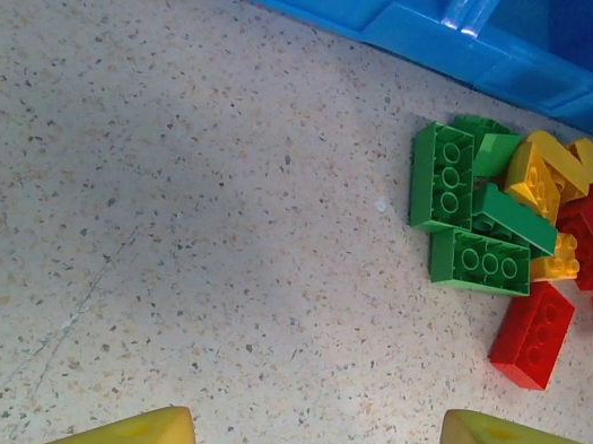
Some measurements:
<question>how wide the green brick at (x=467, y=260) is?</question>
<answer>approximately 3.4 centimeters</answer>
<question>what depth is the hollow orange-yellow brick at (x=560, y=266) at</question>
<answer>approximately 29.3 centimeters</answer>
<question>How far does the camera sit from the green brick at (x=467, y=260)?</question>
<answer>approximately 26.9 centimeters</answer>
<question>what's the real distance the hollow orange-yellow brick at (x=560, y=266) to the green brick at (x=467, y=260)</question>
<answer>approximately 7.6 centimeters</answer>
